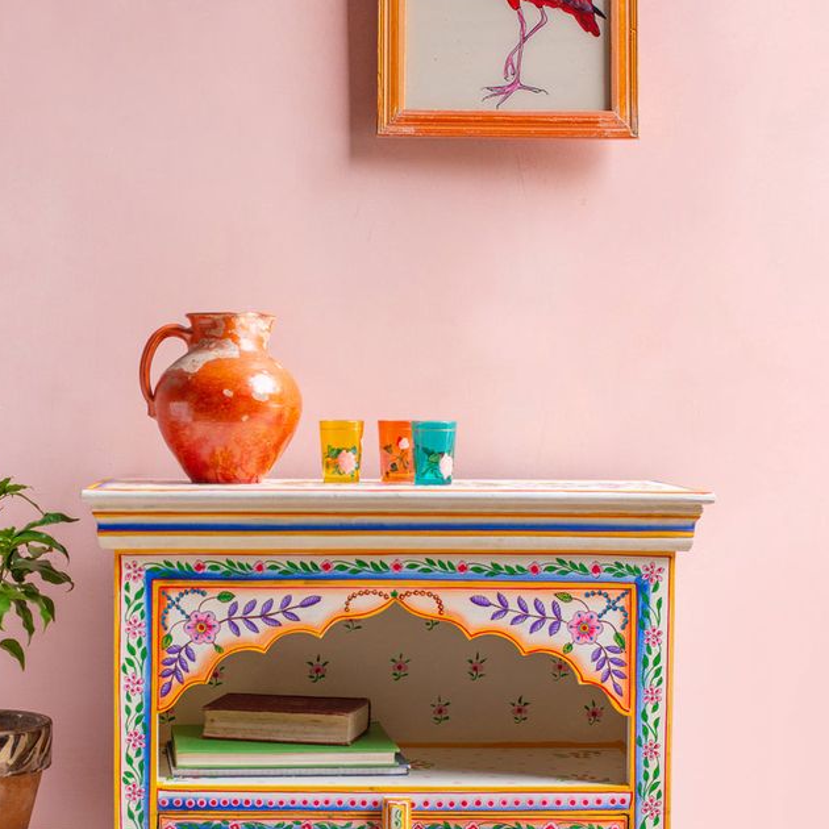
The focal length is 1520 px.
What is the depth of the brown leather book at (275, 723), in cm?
243.2
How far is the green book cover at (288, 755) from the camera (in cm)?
237.7
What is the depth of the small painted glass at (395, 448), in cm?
247.5
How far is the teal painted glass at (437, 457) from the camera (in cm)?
244.5
